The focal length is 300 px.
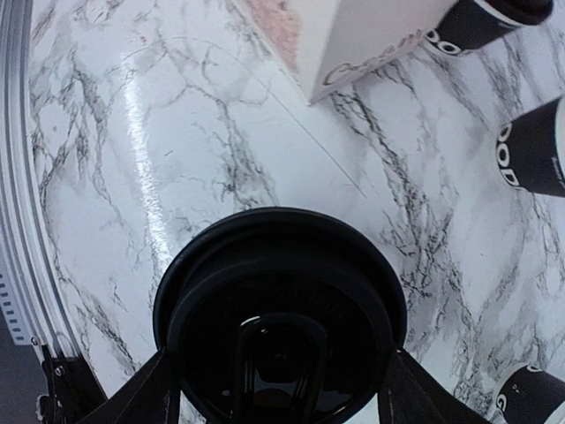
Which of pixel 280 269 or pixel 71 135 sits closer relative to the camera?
pixel 280 269

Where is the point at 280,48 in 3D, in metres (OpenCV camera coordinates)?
(0.004, -0.114, 0.195)

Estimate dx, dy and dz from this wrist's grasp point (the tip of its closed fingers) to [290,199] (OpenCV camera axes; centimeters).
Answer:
(1.1, -6.0, 14.0)

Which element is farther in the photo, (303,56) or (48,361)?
(48,361)

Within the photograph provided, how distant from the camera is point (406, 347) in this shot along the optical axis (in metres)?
0.24

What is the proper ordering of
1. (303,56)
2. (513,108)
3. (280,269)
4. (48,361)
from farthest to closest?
(48,361) → (513,108) → (303,56) → (280,269)

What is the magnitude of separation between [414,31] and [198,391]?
228 millimetres

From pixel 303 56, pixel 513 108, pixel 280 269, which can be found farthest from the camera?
pixel 513 108

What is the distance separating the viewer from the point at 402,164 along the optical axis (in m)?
0.23

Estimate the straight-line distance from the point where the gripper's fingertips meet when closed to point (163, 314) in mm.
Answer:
42

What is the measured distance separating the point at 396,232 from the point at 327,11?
0.18 metres

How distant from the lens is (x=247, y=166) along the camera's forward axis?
0.763 feet

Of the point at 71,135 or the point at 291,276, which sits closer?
the point at 291,276

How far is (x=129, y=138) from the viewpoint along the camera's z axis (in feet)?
0.77

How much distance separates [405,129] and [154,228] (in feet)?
0.73

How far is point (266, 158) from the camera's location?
232 millimetres

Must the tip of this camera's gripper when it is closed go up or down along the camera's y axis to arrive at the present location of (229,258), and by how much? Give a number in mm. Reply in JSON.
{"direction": "up", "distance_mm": 38}

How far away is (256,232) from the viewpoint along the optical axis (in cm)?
9.0

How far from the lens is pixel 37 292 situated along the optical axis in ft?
0.80

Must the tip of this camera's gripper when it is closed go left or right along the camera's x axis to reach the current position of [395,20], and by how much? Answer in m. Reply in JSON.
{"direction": "right", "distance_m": 0.064}

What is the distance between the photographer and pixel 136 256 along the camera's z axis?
9.39 inches

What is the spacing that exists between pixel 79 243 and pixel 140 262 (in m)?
0.07

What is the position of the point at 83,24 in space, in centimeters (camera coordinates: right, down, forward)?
(-19.6, -18.9, 22.8)

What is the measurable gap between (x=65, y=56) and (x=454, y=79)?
37.5cm

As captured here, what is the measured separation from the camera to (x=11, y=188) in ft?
0.79

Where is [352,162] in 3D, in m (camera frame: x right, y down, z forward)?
(0.060, -0.037, 0.231)

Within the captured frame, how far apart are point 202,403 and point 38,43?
1.220 ft
